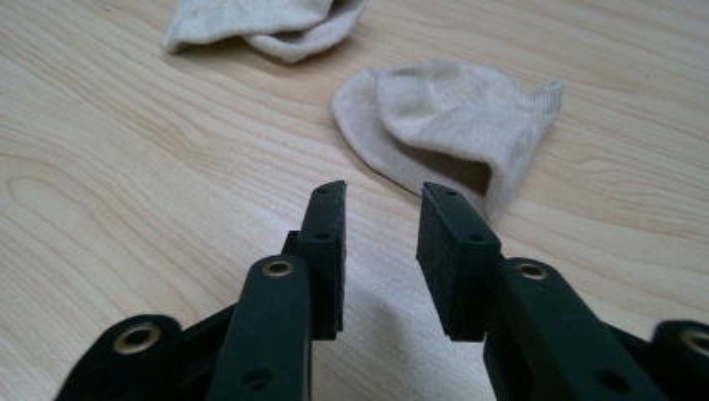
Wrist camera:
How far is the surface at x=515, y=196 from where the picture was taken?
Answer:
~161 millimeters.
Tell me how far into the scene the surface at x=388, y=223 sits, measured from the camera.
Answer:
~148 millimeters.
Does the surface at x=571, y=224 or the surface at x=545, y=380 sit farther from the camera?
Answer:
The surface at x=571, y=224.
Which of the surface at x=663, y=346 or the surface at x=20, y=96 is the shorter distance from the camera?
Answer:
The surface at x=663, y=346.
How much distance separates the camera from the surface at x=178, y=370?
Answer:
~57 millimeters.
